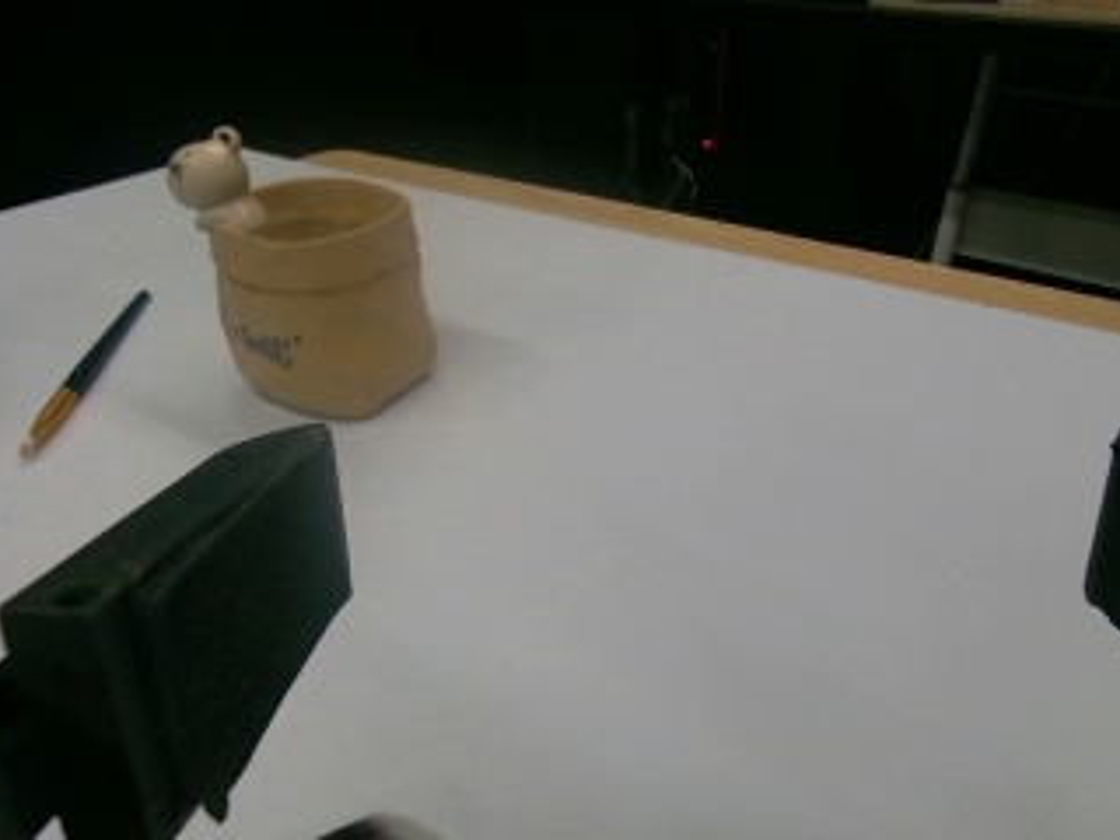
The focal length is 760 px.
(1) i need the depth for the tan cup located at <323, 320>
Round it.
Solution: approximately 28 centimetres
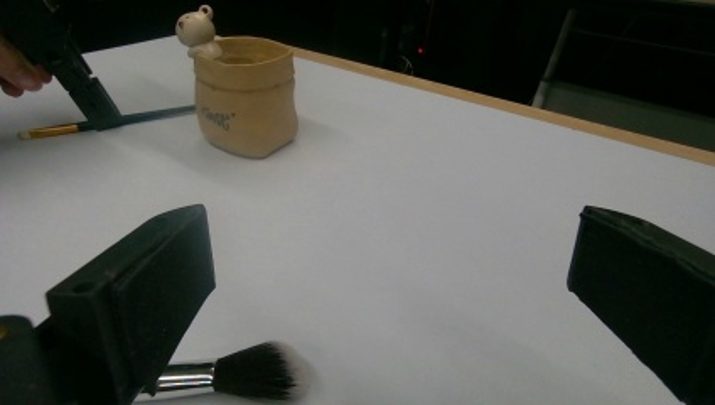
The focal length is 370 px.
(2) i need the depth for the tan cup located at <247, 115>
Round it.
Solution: approximately 28 centimetres
